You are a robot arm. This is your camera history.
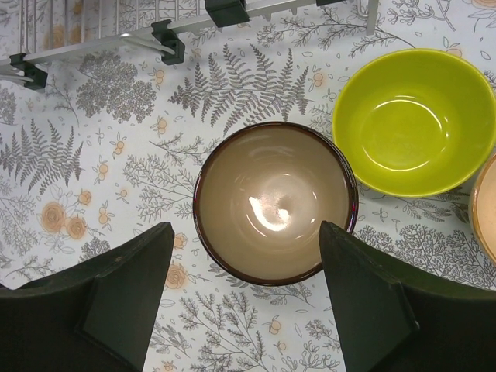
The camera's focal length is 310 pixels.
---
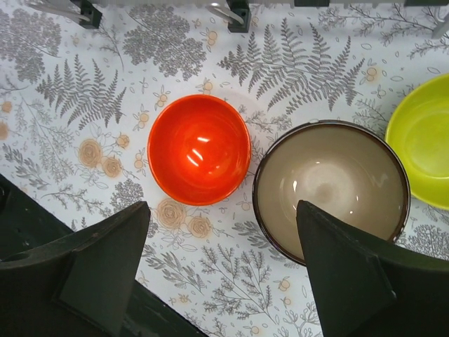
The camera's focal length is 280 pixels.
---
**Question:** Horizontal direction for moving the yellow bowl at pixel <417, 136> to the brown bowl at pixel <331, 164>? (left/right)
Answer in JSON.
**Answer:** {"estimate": "left"}

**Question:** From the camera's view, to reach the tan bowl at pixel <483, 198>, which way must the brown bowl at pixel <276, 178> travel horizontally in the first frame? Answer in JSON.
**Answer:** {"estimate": "right"}

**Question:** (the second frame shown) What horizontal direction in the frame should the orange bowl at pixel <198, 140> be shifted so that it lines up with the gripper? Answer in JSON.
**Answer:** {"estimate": "right"}

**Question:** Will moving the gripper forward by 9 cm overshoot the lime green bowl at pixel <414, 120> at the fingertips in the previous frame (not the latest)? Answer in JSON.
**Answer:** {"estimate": false}

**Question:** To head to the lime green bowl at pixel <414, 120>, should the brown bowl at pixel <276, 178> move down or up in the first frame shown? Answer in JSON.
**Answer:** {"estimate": "up"}

